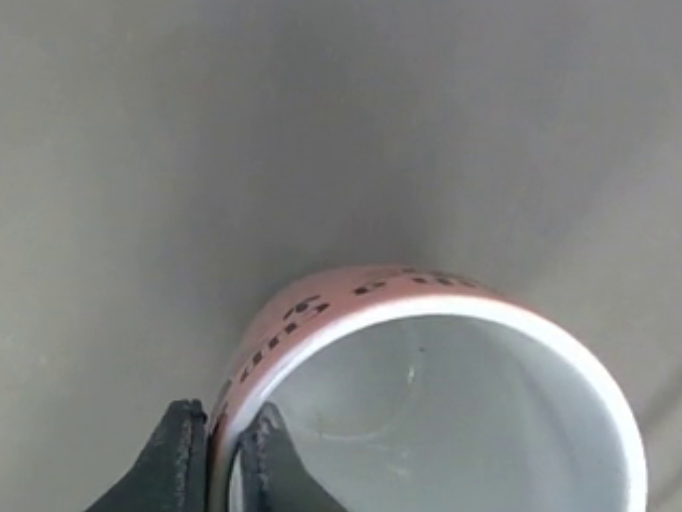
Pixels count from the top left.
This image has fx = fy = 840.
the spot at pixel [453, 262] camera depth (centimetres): 21.5
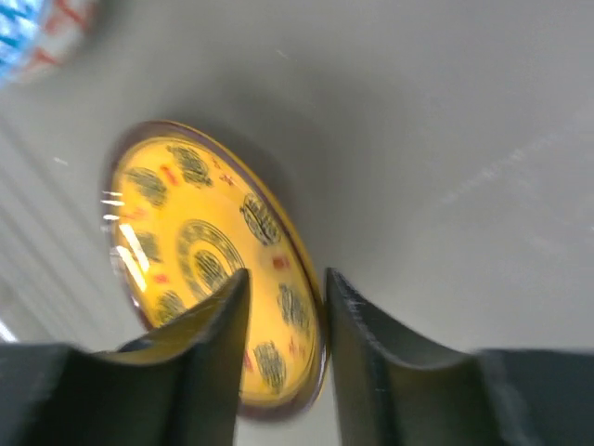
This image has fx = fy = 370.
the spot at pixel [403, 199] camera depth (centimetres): 16.7
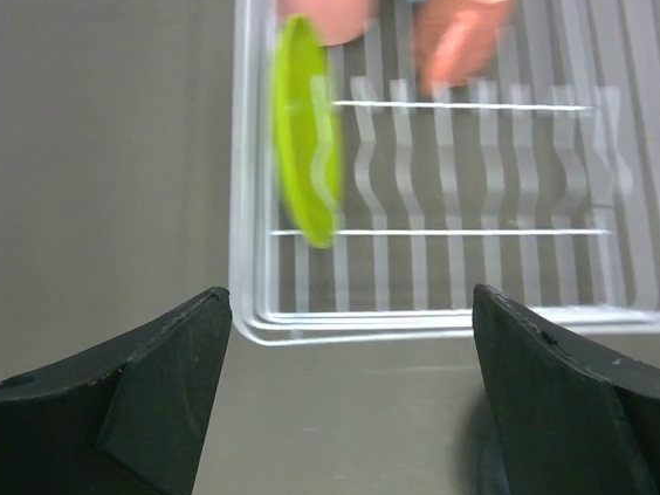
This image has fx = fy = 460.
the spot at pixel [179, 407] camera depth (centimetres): 11.0
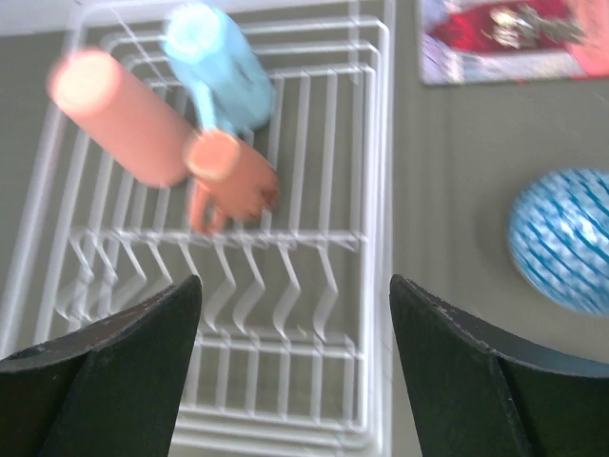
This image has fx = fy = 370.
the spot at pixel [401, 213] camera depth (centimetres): 38.7
